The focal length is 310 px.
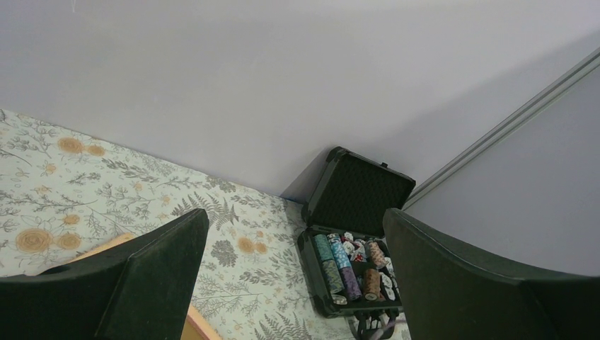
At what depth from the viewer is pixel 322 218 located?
2.564ft

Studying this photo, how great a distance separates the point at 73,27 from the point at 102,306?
1.813 feet

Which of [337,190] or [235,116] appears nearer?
[235,116]

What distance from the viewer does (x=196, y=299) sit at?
52.1cm

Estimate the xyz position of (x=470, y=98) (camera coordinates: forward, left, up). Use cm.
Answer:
(75.6, -42.2, 18.8)

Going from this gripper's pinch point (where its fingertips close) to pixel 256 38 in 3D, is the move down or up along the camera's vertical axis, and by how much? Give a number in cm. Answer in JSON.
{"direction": "up", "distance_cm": 25.4}

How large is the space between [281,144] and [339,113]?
0.503 ft

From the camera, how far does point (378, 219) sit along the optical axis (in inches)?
34.83

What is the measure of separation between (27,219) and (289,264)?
483mm

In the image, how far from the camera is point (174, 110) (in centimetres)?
59.7

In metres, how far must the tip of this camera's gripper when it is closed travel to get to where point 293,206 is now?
0.72

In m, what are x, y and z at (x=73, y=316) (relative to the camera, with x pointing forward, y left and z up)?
(0.060, 0.045, -0.029)

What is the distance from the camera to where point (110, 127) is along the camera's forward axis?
1.947 ft

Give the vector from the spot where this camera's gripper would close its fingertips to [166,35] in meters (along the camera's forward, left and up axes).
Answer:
(0.344, 0.219, 0.245)

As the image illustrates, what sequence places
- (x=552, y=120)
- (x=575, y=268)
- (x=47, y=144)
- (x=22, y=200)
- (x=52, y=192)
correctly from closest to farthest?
1. (x=22, y=200)
2. (x=52, y=192)
3. (x=47, y=144)
4. (x=575, y=268)
5. (x=552, y=120)

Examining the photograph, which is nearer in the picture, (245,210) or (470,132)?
(245,210)

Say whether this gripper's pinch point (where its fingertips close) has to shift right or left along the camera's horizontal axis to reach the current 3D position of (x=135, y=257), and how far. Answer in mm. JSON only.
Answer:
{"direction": "left", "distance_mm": 44}

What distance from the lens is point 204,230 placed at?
0.14 m

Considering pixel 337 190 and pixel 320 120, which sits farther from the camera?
pixel 337 190

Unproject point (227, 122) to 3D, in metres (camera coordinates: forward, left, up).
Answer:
(0.647, 0.158, 0.107)

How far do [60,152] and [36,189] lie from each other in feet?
0.30

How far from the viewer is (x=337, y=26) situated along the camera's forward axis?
54.7 centimetres

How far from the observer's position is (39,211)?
0.46 meters

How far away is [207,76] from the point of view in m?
0.56

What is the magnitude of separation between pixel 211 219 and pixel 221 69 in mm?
309

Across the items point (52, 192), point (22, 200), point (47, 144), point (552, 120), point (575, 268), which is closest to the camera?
point (22, 200)

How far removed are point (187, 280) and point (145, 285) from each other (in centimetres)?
3.4
